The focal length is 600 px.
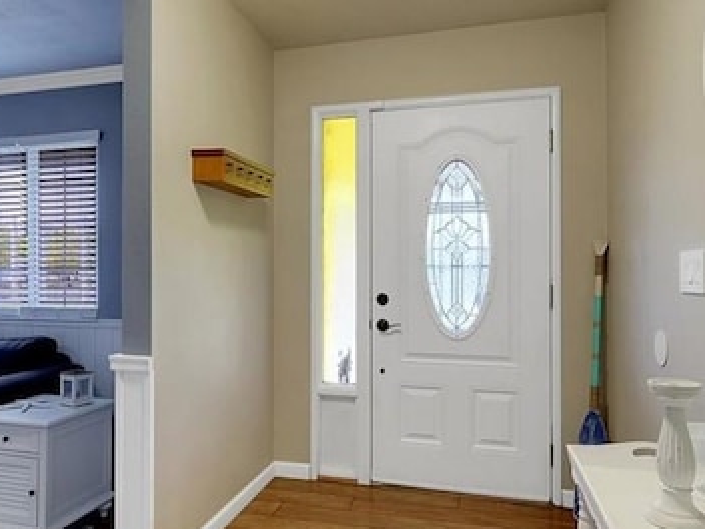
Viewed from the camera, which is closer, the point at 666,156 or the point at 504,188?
the point at 666,156

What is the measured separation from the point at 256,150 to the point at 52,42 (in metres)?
1.34

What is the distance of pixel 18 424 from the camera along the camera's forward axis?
2578mm

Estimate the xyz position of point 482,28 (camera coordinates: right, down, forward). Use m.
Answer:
(0.67, -1.23, 3.16)

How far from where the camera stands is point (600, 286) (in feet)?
9.48

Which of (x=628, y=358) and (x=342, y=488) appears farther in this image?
(x=342, y=488)

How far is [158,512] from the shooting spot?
2.15 m

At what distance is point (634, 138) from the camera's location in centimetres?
249

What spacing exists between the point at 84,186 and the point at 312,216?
1.58 meters

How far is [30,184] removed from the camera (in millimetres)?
3817

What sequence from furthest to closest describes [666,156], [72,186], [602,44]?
[72,186] → [602,44] → [666,156]

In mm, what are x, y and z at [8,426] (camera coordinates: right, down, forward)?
(-1549, 728, 2600)

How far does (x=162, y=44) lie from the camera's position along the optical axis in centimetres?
218

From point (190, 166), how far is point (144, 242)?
1.44 feet

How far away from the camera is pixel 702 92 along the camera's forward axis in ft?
5.66

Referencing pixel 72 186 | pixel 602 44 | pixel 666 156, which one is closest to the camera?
pixel 666 156

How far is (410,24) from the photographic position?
10.2 feet

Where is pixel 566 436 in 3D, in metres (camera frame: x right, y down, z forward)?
(1.06, 0.86, 3.05)

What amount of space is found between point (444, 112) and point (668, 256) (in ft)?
4.88

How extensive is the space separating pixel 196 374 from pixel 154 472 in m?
0.45

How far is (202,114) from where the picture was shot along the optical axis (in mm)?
2516

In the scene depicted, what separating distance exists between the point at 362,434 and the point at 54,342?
6.54ft
